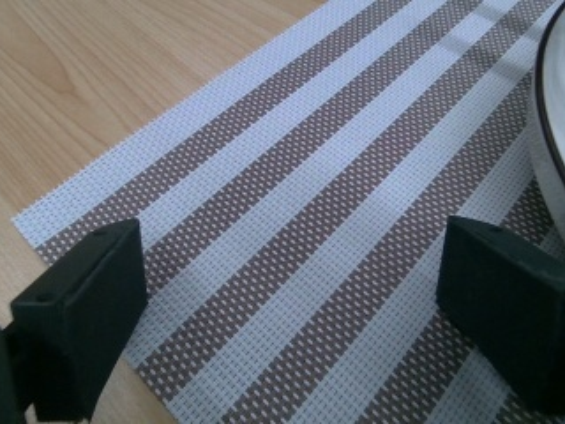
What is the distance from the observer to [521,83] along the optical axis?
0.487ft

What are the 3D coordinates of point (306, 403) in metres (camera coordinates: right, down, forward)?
(0.006, 0.045, 0.091)

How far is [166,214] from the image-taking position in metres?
0.113

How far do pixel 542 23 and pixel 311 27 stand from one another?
0.098 meters

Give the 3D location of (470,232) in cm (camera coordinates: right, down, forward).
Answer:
(3.8, 0.4, 7.9)

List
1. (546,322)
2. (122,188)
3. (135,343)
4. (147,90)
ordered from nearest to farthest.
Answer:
1. (546,322)
2. (135,343)
3. (122,188)
4. (147,90)

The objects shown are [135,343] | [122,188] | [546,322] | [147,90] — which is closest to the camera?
[546,322]

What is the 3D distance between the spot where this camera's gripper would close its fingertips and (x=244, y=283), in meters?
0.020

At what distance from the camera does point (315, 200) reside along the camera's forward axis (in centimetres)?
11.8

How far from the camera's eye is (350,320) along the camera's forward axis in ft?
0.332

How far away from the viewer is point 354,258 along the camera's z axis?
0.110 metres

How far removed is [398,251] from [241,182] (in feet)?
0.167

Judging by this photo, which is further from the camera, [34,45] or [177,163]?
[34,45]

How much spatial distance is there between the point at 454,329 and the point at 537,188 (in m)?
0.058

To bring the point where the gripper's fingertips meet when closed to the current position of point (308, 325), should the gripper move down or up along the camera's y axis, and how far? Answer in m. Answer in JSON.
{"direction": "down", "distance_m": 0.023}

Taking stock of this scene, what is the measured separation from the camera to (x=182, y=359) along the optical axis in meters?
0.094

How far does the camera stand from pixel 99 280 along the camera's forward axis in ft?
0.217

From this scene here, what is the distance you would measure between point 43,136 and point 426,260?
0.128 m

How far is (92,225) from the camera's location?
11.0 centimetres

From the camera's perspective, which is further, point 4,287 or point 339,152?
point 339,152

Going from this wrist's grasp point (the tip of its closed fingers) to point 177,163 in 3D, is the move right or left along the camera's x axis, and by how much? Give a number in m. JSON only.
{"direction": "left", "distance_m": 0.036}

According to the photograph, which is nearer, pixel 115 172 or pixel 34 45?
pixel 115 172

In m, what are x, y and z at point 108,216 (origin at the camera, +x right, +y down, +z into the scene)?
(-0.052, 0.001, 0.112)

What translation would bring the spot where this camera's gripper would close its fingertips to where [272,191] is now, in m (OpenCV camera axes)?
(-0.005, -0.013, 0.006)

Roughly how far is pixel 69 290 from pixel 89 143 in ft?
0.264

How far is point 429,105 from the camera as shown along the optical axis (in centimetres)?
14.0
